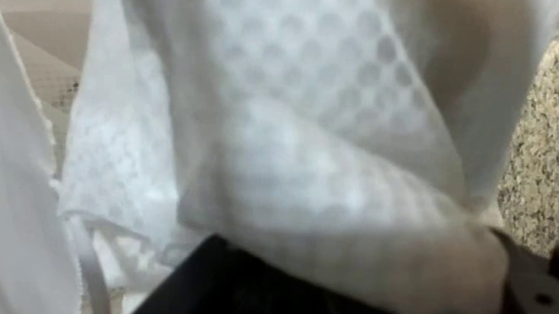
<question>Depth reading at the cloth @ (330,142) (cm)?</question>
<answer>~11.1 cm.</answer>
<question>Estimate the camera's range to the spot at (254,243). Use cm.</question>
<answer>~11.4 cm.</answer>
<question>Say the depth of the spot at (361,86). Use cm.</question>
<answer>~11.2 cm.</answer>
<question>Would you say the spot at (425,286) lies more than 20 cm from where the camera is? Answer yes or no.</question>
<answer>No.</answer>
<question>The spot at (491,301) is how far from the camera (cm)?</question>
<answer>~10.7 cm.</answer>
